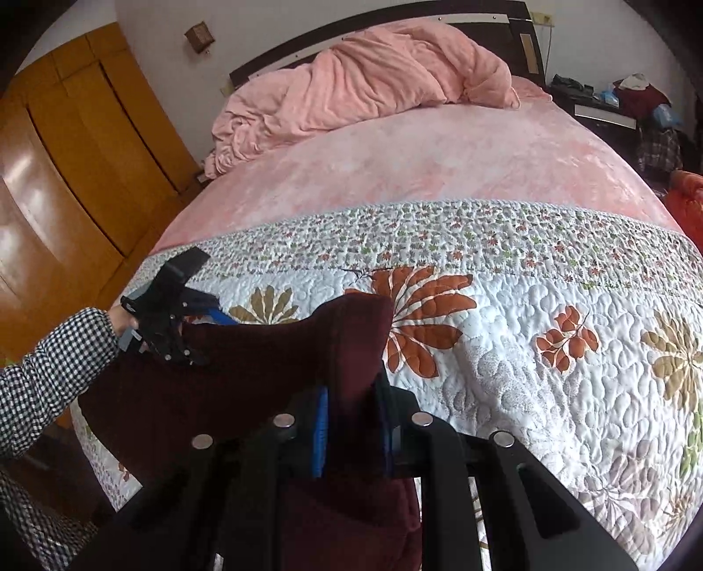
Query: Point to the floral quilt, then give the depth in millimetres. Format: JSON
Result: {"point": [549, 352], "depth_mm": 212}
